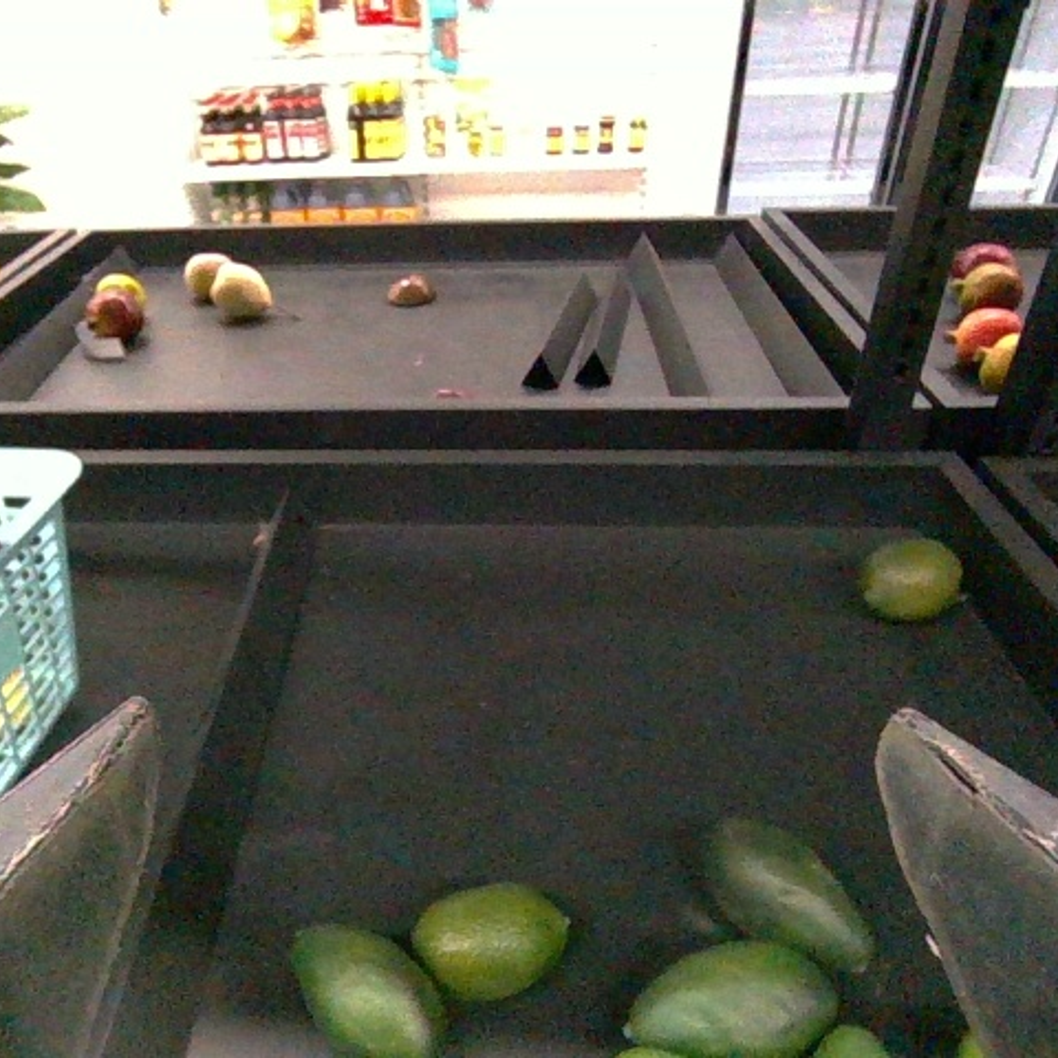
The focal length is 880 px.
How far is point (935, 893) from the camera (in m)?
0.089
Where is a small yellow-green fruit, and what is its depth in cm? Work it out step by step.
Pixel: (909, 578)
Endpoints: (911, 538), (911, 620)
Span in the image = 620 - 538 = 82 px
True span: about 7.2 cm
Depth = focal length * true span / span in the image = 880 * 7.2 / 82 = 77.3 cm
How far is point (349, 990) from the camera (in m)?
0.438
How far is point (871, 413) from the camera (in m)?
0.828
